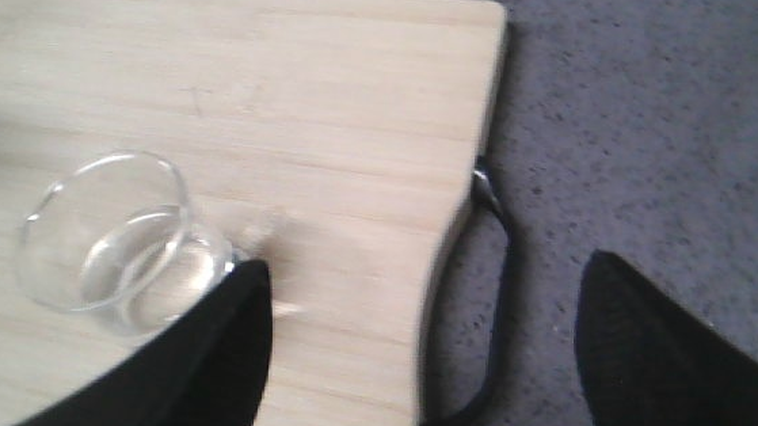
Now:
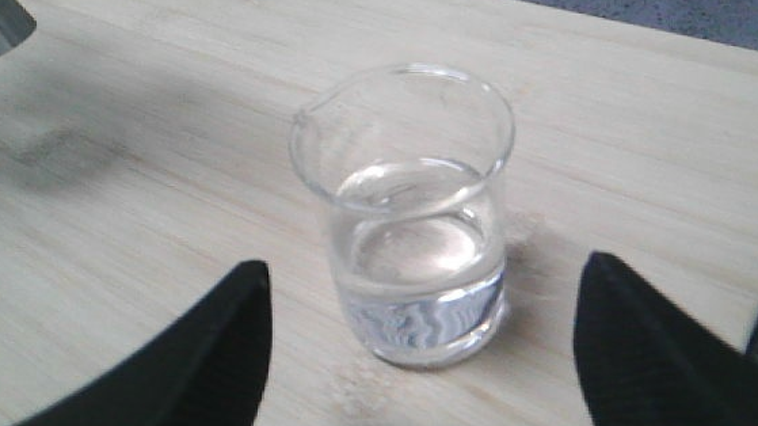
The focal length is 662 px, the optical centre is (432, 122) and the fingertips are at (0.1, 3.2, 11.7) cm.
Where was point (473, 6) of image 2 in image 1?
[212, 0]
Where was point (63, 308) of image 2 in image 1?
out of view
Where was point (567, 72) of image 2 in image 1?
[297, 58]
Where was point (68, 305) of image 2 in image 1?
out of view
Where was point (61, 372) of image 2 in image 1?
out of view
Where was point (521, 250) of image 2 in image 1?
[269, 243]
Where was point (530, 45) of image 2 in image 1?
[265, 35]
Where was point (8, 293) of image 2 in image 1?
out of view
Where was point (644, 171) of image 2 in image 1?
[360, 143]
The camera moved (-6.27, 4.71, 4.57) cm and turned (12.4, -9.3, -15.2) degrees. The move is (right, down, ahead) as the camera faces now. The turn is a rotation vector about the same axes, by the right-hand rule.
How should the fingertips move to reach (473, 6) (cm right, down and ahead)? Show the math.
Same point in image 1: (212, 0)
Lens distortion: small
Without the rotation = (212, 0) rotated by (-12.4, 9.3, 15.2) degrees = (347, 109)
Shift in x = 347 - 473 = -126 px
Pixels from centre = 347 - 432 = -85 px
Depth = (focal length * move right - pixels from centre * move ahead) / shift = (662 * (-6.27) - (-85) * 4.57) / (-126) = (-4150.74 - (-388.45)) / (-126) = -3762.29 / (-126) = 29.9 cm
Right of the camera = (x - centre x) * depth / focal length = (473 - 432) * 29.9 / 662 = 1.9 cm
Down from the camera = (y - centre y) * depth / focal length = (6 - 122) * 29.9 / 662 = -5.2 cm
Offset = (right, down, depth) - fingertips = (1.9, -5.2, 29.9) - (0.1, 3.2, 11.7) = (1.8, -8.4, 18.2) cm
If I closed now, would that point be between the fingertips? no
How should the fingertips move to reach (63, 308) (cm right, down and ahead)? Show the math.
Same point in image 1: out of view, so can't triangulate
Depth: about 18.3 cm
Right of the camera = (x - centre x) * depth / focal length = (63 - 432) * 18.3 / 662 = -10.2 cm
Down from the camera = (y - centre y) * depth / focal length = (308 - 122) * 18.3 / 662 = 5.1 cm
Offset = (right, down, depth) - fingertips = (-10.2, 5.1, 18.3) - (0.1, 3.2, 11.7) = (-10.3, 1.9, 6.6) cm
If I closed now, would that point be between the fingertips? no
